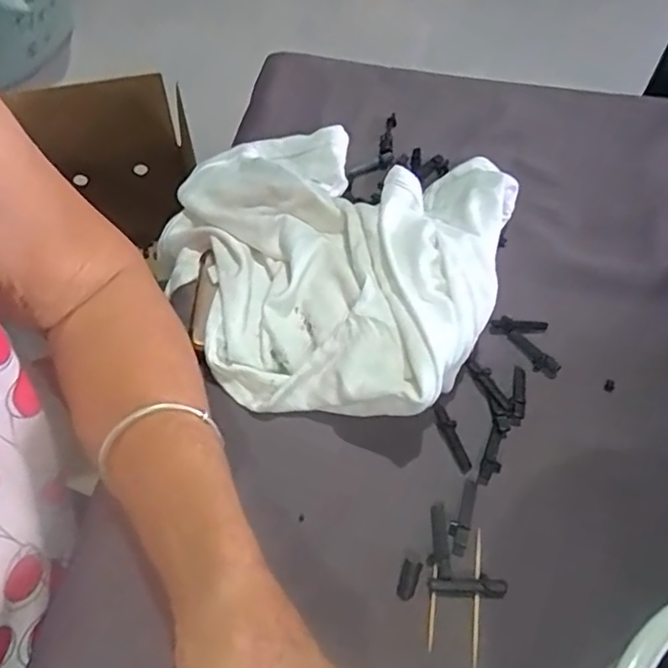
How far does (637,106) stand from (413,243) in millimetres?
284

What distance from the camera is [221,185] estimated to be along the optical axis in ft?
1.35

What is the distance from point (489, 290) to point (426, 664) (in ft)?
0.62

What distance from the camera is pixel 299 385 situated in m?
0.33

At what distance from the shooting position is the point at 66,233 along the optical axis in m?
0.29

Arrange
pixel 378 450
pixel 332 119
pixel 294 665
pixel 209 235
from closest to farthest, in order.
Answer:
pixel 294 665 < pixel 378 450 < pixel 209 235 < pixel 332 119

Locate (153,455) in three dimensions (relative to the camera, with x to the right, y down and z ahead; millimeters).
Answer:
(-79, 53, 267)

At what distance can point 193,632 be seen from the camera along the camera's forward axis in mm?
228

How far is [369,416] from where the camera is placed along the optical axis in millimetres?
330

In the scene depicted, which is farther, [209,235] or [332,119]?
[332,119]

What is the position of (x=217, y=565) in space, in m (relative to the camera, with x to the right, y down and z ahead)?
(-0.044, 0.088, 0.232)

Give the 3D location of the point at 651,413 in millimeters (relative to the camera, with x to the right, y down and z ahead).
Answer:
(174, 44, 335)

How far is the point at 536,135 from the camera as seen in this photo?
0.47 metres

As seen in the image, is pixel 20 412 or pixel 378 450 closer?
pixel 20 412

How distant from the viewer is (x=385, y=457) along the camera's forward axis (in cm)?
32.2

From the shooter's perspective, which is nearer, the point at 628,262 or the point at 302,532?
the point at 302,532

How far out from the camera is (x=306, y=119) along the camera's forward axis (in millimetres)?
464

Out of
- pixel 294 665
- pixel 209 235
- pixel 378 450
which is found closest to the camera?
pixel 294 665

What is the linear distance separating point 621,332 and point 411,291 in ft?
0.47

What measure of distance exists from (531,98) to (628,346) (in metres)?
0.24

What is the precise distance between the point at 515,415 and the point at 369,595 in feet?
0.40

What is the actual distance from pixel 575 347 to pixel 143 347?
0.25 meters

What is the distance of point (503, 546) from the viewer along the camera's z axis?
0.30 m
